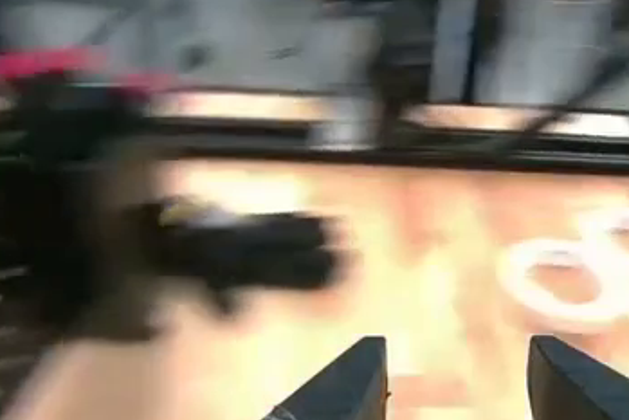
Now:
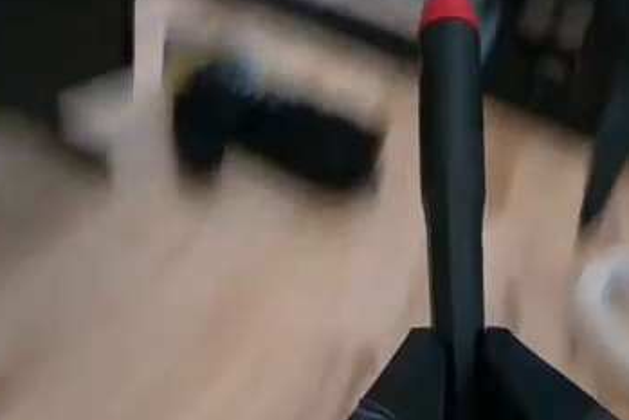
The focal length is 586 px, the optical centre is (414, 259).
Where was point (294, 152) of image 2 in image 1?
[287, 269]
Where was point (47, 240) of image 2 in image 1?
[166, 404]
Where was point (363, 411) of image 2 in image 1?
on the gripper
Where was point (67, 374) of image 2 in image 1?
out of view
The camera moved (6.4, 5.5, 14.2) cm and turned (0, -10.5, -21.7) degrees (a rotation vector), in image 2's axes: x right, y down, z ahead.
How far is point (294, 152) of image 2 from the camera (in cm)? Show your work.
Same point in image 1: (287, 269)
Lens distortion: small
With the camera's turn undone = (287, 269) rotated by (0, 10.5, 21.7) degrees = (399, 242)
Disparity in x = 399 - 294 = 105 px
Pixels from centre = 399 - 414 = -15 px
Depth = (focal length * move right - pixels from centre * move ahead) / disparity = (586 * 6.4 - (-15) * 14.2) / 105 = (3750.4 - (-213)) / 105 = 3963.4 / 105 = 37.7 cm
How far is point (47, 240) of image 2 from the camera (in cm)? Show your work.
Same point in image 1: (166, 404)
Lens distortion: small
With the camera's turn undone = (166, 404) rotated by (0, 10.5, 21.7) degrees = (250, 319)
Disparity in x = 250 - 47 = 203 px
Pixels from centre = 250 - 414 = -164 px
Depth = (focal length * move right - pixels from centre * move ahead) / disparity = (586 * 6.4 - (-164) * 14.2) / 203 = (3750.4 - (-2328.8)) / 203 = 6079.2 / 203 = 29.9 cm
